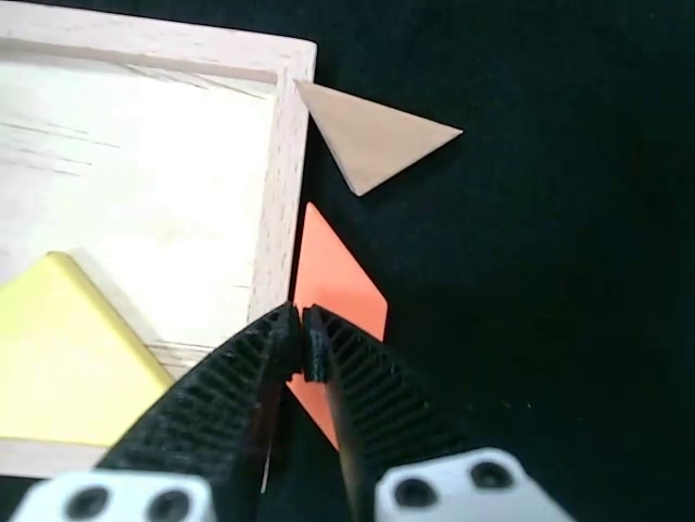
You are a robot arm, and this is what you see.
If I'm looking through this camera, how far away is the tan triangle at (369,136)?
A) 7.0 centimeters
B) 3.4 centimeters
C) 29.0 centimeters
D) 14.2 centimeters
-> D)
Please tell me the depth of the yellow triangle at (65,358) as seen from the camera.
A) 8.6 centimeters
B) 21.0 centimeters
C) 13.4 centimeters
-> C)
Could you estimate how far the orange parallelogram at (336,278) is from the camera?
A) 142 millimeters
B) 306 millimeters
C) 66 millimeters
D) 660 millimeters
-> A)
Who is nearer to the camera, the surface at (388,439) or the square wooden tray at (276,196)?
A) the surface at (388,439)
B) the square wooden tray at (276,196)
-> A)
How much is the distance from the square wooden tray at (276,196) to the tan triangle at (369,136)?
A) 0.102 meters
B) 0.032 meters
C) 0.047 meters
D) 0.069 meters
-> B)
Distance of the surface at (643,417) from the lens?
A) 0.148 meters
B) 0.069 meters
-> A)
